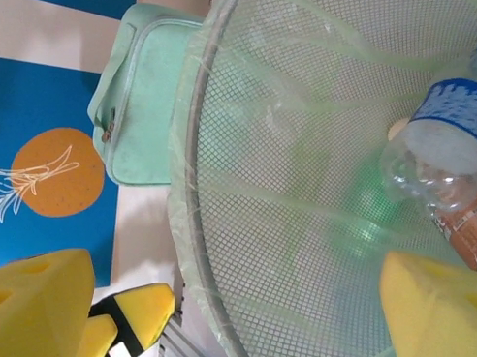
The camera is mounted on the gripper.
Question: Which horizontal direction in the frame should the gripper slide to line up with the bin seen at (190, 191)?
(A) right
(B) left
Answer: (B)

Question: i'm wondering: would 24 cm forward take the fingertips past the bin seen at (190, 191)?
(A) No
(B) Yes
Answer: (B)

